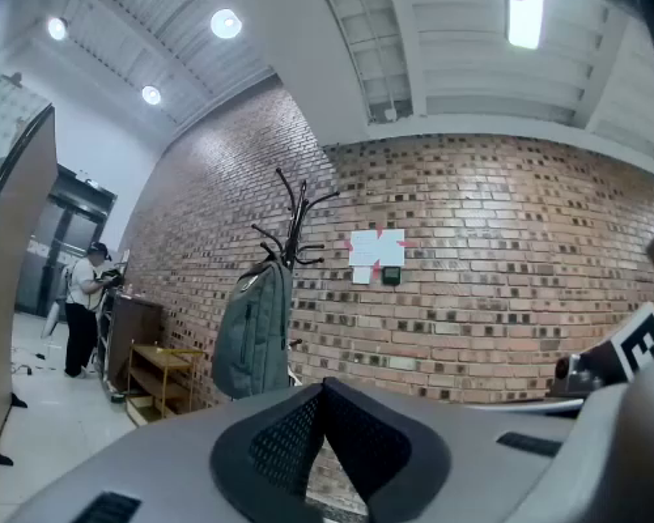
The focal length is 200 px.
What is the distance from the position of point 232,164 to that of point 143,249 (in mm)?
2005

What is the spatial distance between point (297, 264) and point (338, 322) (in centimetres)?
42.9

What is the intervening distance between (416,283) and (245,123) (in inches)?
113.50

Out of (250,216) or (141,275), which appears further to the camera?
(141,275)

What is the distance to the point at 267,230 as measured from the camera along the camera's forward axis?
4.499ft

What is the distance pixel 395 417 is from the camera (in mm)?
60

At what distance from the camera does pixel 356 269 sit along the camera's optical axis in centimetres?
102.2

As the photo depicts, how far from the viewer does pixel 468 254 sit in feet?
2.756

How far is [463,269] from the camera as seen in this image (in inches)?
32.50

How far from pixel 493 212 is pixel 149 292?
3175mm

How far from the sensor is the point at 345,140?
1.400 m

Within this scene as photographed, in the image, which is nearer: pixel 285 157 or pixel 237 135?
pixel 285 157

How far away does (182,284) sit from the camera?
1.586 metres

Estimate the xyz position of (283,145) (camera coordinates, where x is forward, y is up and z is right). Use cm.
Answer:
(171.4, 109.1, -39.6)

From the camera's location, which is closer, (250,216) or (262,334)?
(262,334)

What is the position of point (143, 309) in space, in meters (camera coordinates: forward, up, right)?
(1.259, -0.362, -1.561)

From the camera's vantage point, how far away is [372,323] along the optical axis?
0.894 m

